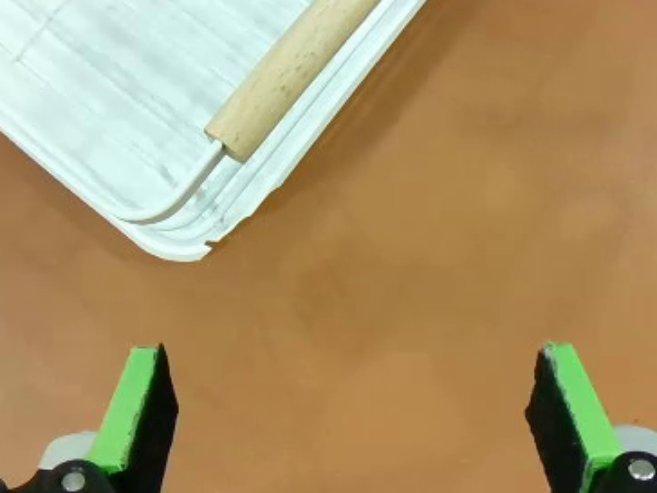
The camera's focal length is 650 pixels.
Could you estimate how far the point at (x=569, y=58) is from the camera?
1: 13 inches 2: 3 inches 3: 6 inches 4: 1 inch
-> 1
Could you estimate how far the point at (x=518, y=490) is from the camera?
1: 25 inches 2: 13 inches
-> 2
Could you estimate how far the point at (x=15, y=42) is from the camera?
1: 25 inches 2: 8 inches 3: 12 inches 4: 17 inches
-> 3
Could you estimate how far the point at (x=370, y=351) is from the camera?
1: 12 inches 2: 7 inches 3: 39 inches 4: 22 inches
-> 1
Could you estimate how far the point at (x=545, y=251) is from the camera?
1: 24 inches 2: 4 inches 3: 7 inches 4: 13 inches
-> 4
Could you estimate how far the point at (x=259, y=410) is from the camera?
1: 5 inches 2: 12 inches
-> 2
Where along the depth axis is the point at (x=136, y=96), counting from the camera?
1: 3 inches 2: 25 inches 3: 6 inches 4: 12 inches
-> 4
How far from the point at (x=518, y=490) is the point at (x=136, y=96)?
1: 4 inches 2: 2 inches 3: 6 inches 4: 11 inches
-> 4
